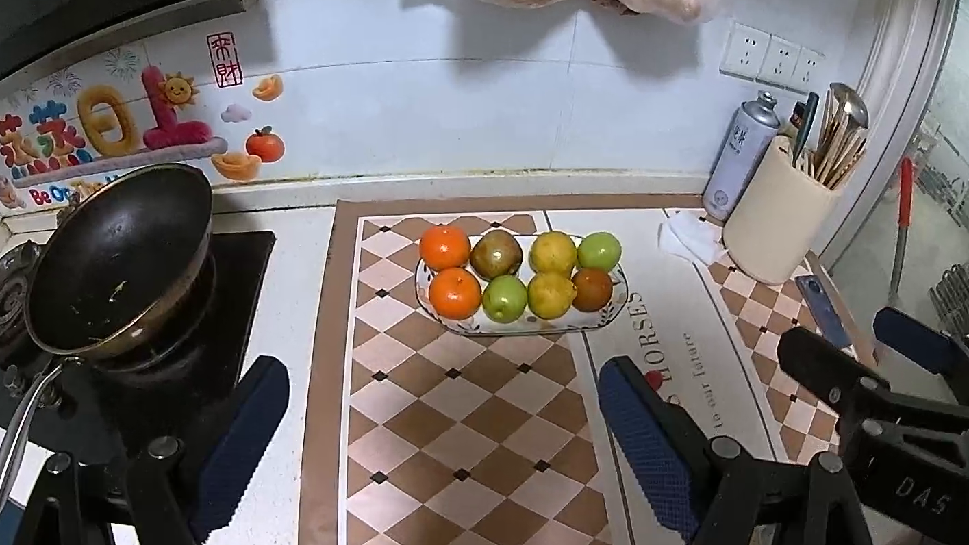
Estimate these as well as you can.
Operator: Which half of the picture (right or left) would you mask so that the part of the dark frying pan at x=120, y=263 disappears?
Options: left | right
Robot: left
Operator: On a centred gripper, which side is a bumper pad against the dark frying pan at x=120, y=263 least needed, right or left?
Options: left | right
Robot: right
